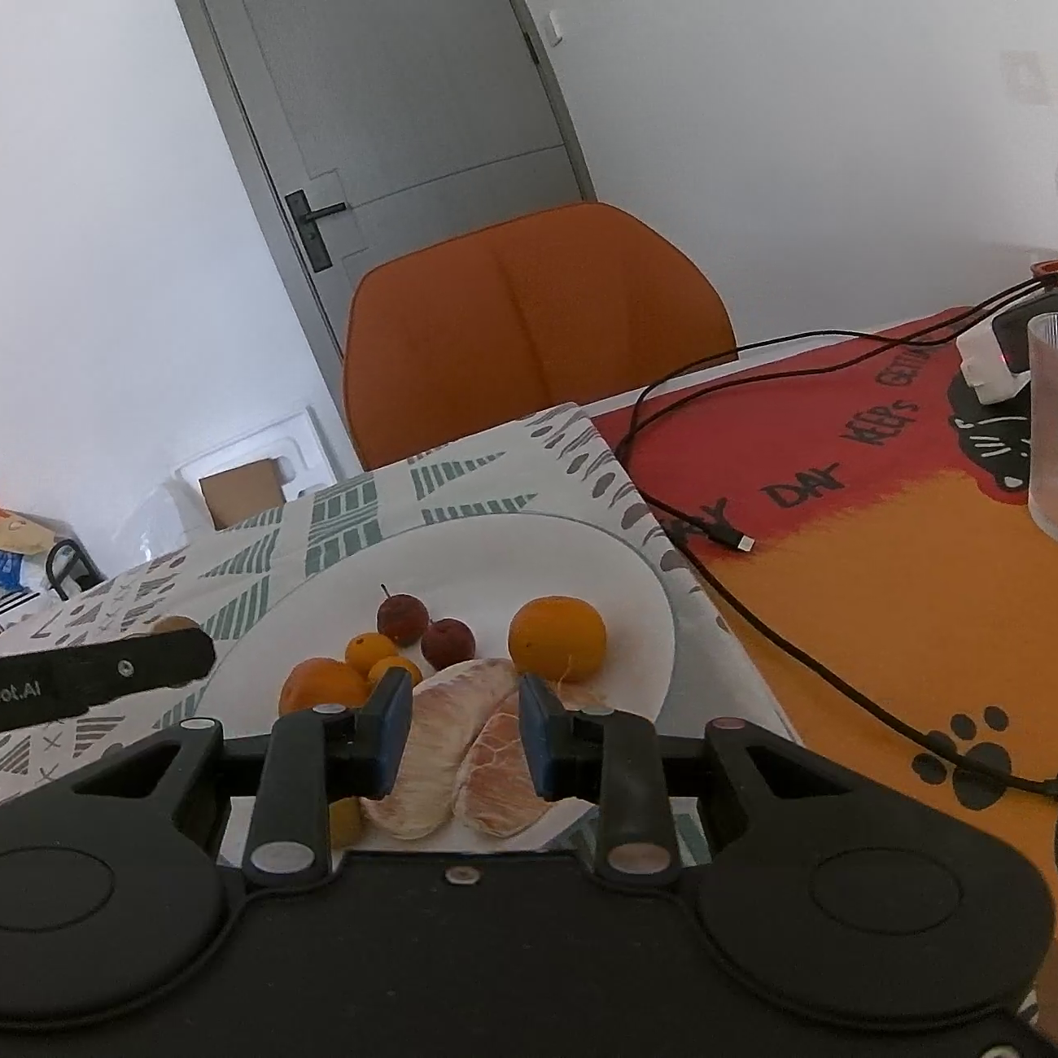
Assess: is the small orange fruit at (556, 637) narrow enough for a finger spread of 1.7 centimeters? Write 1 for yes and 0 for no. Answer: 0
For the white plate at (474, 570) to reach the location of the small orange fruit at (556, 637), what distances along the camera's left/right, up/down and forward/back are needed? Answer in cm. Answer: 2.9 centimeters to the right, 2.1 centimeters down, 7.6 centimeters back.
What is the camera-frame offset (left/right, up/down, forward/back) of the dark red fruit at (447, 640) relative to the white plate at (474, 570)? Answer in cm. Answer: 1.3 centimeters to the left, 2.8 centimeters down, 3.7 centimeters back.
